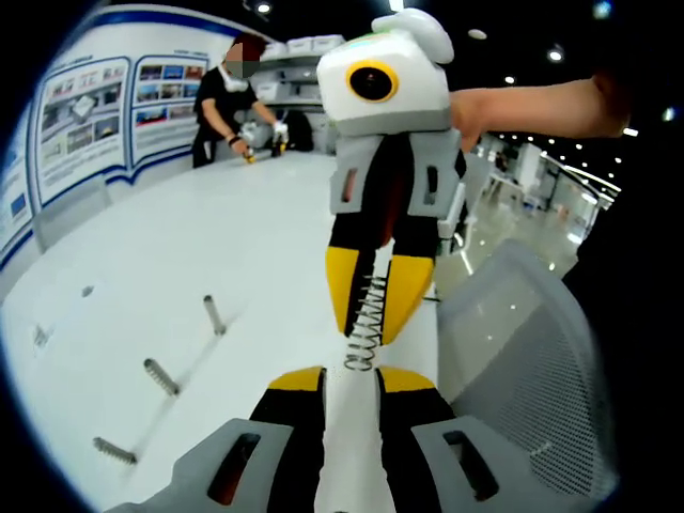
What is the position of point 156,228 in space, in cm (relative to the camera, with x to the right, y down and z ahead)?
(-48.6, -8.6, 42.7)

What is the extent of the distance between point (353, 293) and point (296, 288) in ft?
0.757

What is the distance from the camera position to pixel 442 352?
10.95 inches

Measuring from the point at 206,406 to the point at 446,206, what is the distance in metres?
0.265

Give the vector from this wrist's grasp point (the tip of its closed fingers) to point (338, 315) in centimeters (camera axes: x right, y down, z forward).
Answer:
(-0.8, -2.9, 0.5)

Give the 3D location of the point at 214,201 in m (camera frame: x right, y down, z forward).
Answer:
(-0.405, -0.185, 0.595)

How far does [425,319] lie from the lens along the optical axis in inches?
12.26

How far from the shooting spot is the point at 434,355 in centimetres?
25.7

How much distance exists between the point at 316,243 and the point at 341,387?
0.980 ft

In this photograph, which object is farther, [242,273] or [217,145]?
[217,145]

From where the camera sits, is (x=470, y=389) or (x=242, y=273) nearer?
(x=470, y=389)

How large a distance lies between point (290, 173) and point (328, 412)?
0.958 meters

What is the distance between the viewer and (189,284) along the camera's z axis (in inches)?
11.77

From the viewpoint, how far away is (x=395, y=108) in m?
0.103

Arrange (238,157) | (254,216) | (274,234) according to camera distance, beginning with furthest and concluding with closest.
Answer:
(238,157), (254,216), (274,234)

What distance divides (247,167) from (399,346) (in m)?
1.122

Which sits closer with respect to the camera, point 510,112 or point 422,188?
point 422,188

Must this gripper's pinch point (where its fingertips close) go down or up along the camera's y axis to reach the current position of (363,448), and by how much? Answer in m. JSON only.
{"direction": "down", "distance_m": 0.114}

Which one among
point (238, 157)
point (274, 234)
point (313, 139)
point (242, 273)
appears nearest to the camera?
point (242, 273)

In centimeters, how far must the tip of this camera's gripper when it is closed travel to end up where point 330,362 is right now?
13.5

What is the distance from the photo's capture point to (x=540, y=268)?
19.9cm

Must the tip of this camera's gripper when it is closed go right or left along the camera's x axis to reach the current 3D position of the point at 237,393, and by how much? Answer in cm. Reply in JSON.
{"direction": "left", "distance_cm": 11.4}

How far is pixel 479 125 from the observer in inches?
6.25

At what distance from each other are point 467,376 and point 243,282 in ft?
1.131

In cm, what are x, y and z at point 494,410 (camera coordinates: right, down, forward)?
(16.4, 16.6, 17.0)

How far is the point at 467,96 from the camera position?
0.470 feet

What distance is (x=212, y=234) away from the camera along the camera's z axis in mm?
432
